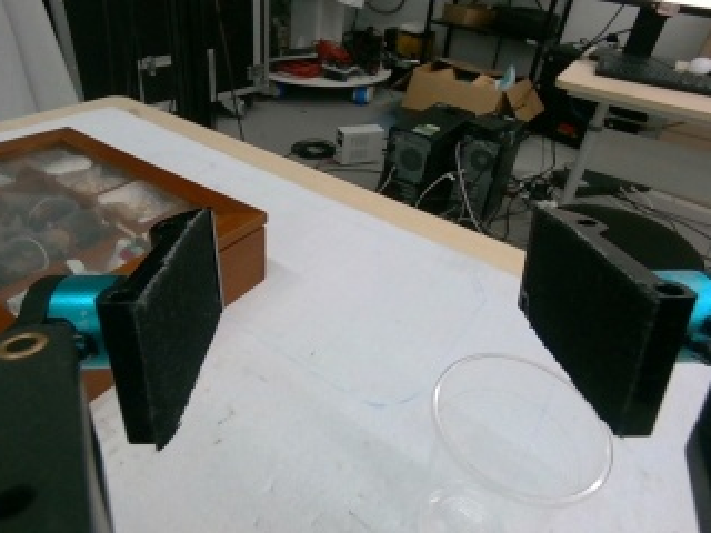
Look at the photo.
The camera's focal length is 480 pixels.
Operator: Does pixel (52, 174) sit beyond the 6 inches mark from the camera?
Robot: Yes
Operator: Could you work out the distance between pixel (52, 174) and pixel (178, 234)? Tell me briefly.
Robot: The estimated distance from pixel (178, 234) to pixel (52, 174) is 384 millimetres.
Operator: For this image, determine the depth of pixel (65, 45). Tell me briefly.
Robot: The distance from the camera to pixel (65, 45) is 1778 millimetres.
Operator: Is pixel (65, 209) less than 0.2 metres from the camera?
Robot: No
